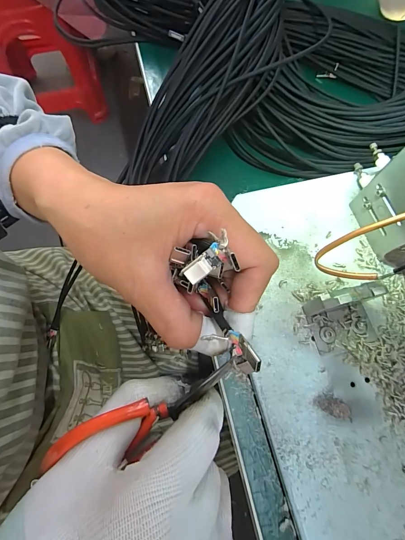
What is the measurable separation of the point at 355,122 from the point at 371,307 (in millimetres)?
184

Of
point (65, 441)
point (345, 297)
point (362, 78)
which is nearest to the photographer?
point (65, 441)

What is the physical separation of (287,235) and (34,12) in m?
1.110

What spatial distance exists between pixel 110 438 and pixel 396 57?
0.451m

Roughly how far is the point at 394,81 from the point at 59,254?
48.9cm

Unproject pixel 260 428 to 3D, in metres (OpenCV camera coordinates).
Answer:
(0.044, 0.119, 0.237)

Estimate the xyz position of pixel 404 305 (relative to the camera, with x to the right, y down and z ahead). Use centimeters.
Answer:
(16.8, 2.9, 25.8)

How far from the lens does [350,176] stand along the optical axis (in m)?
0.297

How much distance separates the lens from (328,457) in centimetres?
22.2

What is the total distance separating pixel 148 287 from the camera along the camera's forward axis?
0.145 metres

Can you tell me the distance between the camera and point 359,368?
241mm

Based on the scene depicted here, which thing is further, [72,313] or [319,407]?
[72,313]

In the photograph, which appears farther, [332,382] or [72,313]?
[72,313]

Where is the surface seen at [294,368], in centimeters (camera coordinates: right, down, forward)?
(7.1, 7.5, 23.8)

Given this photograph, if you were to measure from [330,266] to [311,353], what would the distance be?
7.8 cm

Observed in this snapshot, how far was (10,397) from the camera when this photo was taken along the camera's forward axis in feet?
0.721

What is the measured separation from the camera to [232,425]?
0.236m

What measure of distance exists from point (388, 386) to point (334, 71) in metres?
0.341

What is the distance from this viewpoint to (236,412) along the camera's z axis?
239 millimetres

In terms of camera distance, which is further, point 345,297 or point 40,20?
point 40,20

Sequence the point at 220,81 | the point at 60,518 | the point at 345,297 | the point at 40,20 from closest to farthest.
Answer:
the point at 60,518 → the point at 345,297 → the point at 220,81 → the point at 40,20

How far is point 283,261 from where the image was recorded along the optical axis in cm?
26.5

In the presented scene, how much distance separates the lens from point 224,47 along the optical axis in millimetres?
274
